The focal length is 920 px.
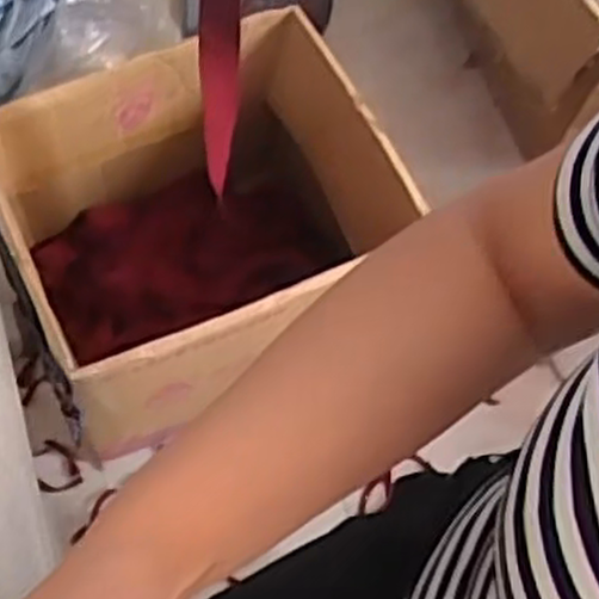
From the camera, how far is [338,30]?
1389mm

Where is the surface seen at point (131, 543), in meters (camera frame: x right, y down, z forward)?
(-0.060, 0.087, 0.320)

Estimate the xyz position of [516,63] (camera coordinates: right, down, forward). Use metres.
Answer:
(0.262, -0.294, 1.208)

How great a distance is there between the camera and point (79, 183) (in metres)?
1.073

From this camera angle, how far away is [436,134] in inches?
53.62

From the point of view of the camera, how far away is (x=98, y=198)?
1129 mm

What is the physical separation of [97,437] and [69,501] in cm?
15.6

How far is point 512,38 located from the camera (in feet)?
3.969

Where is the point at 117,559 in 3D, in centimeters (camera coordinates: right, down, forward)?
(-6.4, 9.1, 31.6)

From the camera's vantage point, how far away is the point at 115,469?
1.114 metres

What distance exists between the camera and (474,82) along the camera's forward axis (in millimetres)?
1340

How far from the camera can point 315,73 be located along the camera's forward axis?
0.996 meters

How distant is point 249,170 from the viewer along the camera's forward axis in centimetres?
123.9

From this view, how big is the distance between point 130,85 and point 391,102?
49.2cm

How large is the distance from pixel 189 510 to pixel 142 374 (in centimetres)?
54.2
